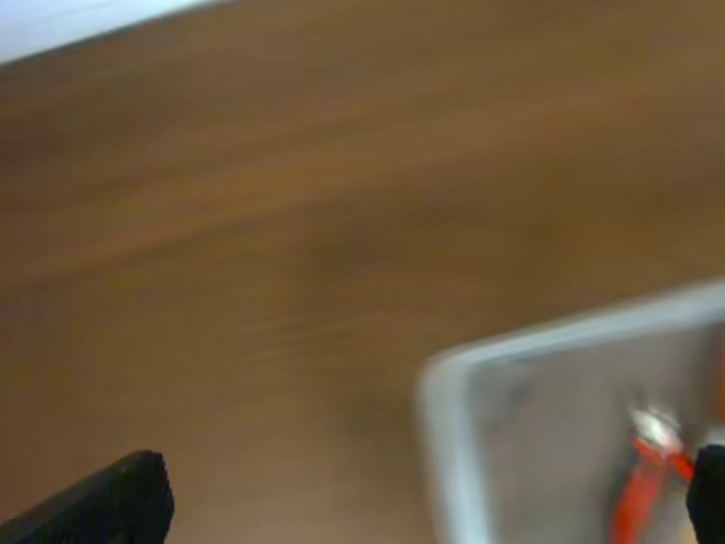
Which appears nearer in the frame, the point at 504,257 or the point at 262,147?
the point at 504,257

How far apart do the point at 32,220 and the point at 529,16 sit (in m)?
0.356

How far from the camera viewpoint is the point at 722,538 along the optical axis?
7.8 cm

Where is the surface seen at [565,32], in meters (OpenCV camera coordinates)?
(0.129, -0.152, 0.336)

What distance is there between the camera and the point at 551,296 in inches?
12.76

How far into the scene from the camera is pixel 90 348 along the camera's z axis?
0.382 m

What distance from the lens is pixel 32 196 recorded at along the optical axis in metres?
0.400

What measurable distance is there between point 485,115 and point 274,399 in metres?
0.223

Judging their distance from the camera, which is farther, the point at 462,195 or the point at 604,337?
the point at 462,195

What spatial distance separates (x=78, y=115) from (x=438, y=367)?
0.970 feet

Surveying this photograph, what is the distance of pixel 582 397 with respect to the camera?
12.41 inches

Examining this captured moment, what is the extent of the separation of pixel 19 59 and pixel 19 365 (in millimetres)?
206

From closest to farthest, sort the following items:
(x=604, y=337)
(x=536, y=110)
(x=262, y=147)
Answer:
(x=604, y=337)
(x=536, y=110)
(x=262, y=147)

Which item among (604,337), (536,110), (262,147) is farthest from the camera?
(262,147)

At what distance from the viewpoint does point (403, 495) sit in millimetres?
332

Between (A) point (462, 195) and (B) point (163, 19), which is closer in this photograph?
(A) point (462, 195)

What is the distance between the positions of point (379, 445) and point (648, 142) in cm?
25.0

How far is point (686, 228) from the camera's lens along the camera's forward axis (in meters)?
0.311

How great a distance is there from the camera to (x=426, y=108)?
1.149ft

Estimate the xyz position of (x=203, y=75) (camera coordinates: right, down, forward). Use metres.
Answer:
(-0.104, -0.131, 0.383)

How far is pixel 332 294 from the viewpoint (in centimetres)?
35.2

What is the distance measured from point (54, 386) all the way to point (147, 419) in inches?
2.70

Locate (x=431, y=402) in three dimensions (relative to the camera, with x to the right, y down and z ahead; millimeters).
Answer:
(43, 81, 334)
